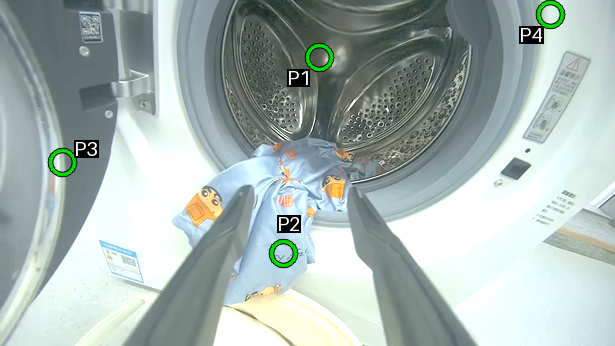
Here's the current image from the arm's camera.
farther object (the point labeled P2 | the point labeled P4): The point labeled P2
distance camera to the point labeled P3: 19 cm
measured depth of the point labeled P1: 53 cm
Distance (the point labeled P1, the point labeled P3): 48 cm
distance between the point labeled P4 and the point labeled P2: 34 cm
